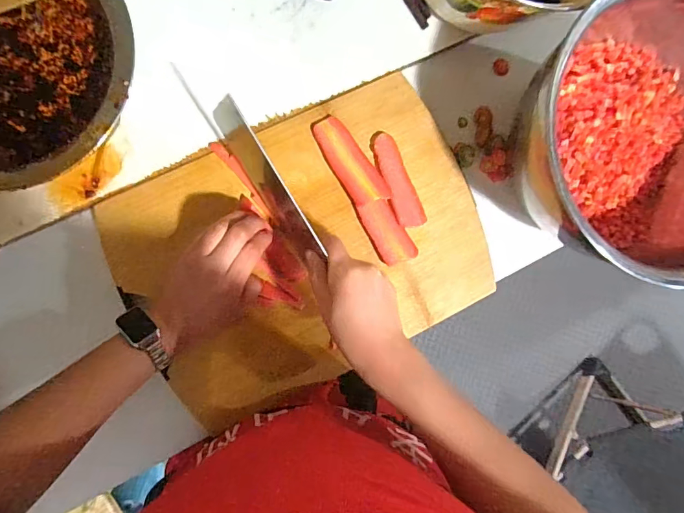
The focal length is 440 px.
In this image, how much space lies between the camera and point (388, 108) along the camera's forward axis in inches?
19.24

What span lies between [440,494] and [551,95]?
0.348m

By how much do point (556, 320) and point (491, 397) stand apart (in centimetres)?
37.2

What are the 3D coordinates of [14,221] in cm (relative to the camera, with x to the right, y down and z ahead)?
(-32.0, -3.4, 41.3)

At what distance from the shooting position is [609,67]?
1.627 ft

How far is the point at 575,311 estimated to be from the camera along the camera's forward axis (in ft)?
5.412

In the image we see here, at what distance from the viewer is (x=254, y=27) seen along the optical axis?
0.461 m

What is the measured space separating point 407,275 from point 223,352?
219mm

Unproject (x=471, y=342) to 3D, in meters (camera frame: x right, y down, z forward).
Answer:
(0.446, 0.300, 1.539)

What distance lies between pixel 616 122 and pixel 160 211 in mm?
496

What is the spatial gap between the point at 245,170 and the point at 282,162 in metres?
0.040

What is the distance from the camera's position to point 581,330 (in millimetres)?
1663

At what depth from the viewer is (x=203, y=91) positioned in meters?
0.449

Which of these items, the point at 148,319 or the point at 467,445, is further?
the point at 148,319

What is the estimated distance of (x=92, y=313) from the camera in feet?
1.667

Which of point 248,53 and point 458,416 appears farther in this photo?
point 248,53

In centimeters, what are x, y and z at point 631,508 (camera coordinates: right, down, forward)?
(96.0, 83.6, 149.8)

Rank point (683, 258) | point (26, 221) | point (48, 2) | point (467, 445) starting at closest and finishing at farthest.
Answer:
1. point (467, 445)
2. point (48, 2)
3. point (26, 221)
4. point (683, 258)

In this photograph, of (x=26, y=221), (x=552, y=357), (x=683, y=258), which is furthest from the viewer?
(x=552, y=357)

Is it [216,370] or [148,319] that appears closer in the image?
[148,319]

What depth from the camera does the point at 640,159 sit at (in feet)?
1.702

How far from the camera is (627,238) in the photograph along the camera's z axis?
53.3 centimetres

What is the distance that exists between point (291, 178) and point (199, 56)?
0.157 meters
